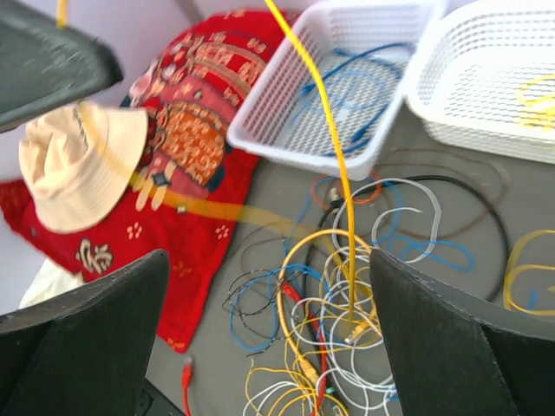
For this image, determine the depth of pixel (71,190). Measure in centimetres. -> I'd say 51.9 centimetres.
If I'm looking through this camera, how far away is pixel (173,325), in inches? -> Approximately 21.5 inches.
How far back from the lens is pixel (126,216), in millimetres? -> 539 millimetres.
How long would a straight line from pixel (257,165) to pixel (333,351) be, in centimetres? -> I get 36.7 centimetres.
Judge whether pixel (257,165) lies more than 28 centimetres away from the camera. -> Yes
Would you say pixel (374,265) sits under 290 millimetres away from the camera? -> Yes
